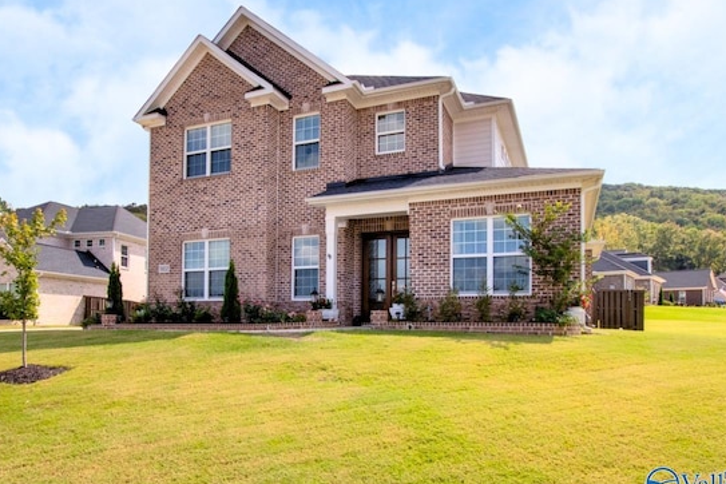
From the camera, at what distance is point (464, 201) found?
46.5 ft

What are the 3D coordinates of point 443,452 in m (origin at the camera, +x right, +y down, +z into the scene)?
(0.81, 2.12, 5.75)

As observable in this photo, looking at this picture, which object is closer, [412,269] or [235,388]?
[235,388]

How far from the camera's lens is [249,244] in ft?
55.9

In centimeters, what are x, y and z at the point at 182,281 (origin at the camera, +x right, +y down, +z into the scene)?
(-586, 128, 1815)

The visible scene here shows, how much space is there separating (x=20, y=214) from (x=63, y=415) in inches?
1392

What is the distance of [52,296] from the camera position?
1158 inches

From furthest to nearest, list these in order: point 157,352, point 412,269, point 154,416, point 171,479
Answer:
point 412,269, point 157,352, point 154,416, point 171,479

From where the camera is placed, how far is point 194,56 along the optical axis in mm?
18268

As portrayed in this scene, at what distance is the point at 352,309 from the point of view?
16.3m

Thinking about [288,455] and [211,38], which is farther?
[211,38]

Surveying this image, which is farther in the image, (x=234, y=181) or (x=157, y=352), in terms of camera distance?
(x=234, y=181)

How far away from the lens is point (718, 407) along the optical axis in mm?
7011

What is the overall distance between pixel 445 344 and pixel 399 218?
5.99 meters

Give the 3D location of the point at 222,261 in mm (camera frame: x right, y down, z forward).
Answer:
(-4421, 606, 17609)

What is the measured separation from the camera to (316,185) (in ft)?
56.0

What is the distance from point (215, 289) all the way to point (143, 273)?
72.0 feet

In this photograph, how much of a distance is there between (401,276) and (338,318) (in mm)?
2149

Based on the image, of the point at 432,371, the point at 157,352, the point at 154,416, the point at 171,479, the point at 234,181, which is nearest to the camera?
the point at 171,479

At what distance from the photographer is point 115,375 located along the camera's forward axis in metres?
9.09

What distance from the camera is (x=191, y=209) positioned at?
716 inches

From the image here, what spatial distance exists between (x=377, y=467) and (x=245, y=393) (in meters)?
2.87

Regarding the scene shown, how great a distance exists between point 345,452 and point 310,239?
11452 mm
